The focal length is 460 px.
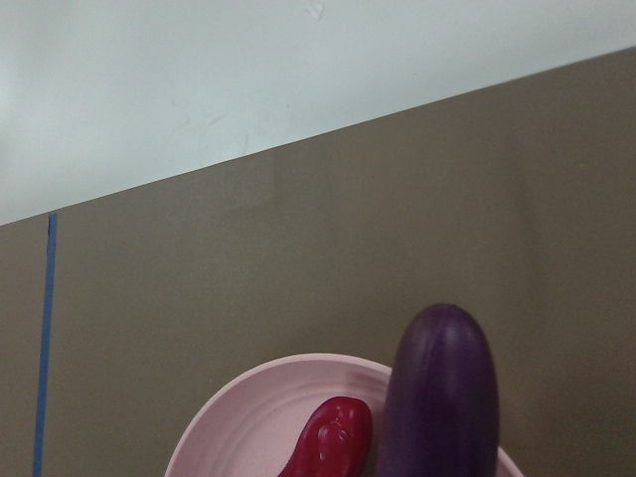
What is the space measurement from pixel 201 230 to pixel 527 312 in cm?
19.8

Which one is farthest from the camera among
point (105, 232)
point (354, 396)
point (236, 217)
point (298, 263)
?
point (105, 232)

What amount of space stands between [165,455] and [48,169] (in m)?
0.416

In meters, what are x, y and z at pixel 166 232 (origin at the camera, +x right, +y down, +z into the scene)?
(-0.103, -0.006, 0.314)

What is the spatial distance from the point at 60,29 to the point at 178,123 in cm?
28.6

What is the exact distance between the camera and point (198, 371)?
28.3 centimetres

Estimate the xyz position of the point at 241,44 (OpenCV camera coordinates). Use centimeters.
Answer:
(-7.3, -18.8, 44.1)

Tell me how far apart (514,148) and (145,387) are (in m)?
0.261

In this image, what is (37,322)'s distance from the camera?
363mm

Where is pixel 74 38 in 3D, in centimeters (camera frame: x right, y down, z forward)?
(-30.8, -25.5, 58.0)

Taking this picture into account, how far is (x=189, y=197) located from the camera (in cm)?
30.9

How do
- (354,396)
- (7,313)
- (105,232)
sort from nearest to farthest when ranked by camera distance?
(354,396)
(105,232)
(7,313)

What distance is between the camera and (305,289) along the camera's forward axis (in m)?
0.257

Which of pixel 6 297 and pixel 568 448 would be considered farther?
pixel 6 297

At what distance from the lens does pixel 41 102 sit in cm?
58.7

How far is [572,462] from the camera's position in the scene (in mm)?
187

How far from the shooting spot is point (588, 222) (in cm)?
19.8

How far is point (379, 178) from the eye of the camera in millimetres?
247

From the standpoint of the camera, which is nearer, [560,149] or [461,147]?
[560,149]

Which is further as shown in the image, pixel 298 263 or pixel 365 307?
pixel 298 263

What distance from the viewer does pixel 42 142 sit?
570 mm

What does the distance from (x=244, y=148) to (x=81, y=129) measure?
0.245 meters

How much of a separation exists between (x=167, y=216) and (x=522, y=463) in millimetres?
251
